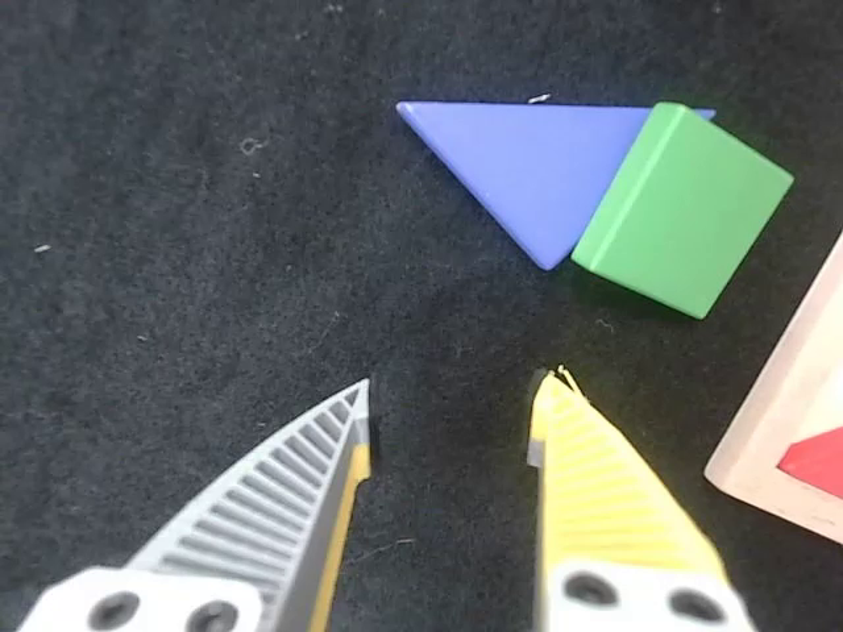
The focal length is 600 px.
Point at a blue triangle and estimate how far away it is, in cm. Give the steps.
Location: (540, 165)
Edge pixels: (519, 246), (523, 105)
Size in the image = sqrt((523 - 519)^2 + (246 - 105)^2) = 141 px
Real size ≈ 2.9 cm
Depth = focal length * real size / size in the image = 600 * 2.9 / 141 = 12.3 cm
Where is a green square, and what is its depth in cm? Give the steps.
Location: (692, 196)
Edge pixels: (616, 175), (744, 254)
Size in the image = sqrt((744 - 616)^2 + (254 - 175)^2) = 150 px
Real size ≈ 3.1 cm
Depth = focal length * real size / size in the image = 600 * 3.1 / 150 = 12.4 cm
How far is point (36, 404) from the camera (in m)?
0.144
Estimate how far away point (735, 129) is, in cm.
13.1
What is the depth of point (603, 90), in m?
0.129
